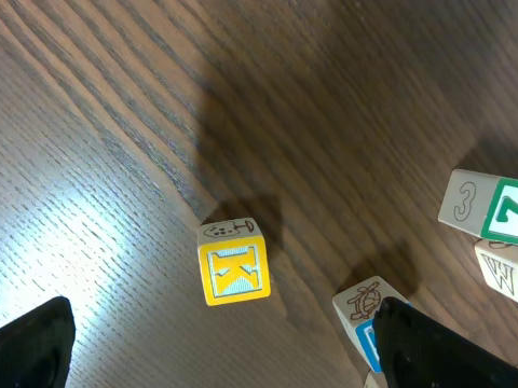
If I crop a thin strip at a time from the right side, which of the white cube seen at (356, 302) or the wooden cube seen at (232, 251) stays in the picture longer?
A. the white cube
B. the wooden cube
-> B. the wooden cube
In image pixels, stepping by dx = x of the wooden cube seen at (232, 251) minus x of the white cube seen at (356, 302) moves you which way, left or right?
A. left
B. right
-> A. left
